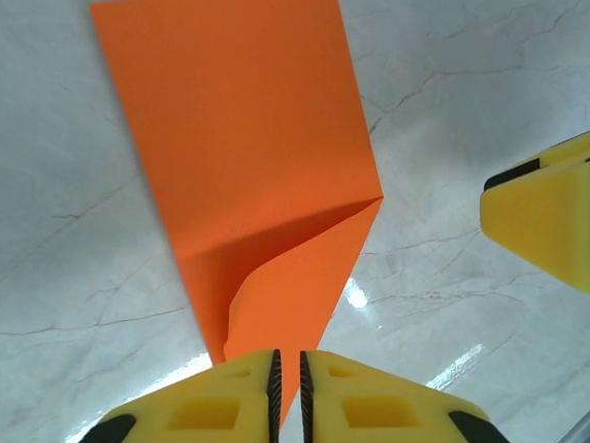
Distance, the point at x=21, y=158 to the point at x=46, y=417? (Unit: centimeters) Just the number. 9.1
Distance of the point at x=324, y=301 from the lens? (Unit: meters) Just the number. 0.182
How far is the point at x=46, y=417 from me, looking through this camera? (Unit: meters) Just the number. 0.141
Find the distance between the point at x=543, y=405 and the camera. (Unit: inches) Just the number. 10.0
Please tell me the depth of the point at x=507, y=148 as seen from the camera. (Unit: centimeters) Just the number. 22.0
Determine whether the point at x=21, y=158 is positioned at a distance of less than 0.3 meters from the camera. Yes
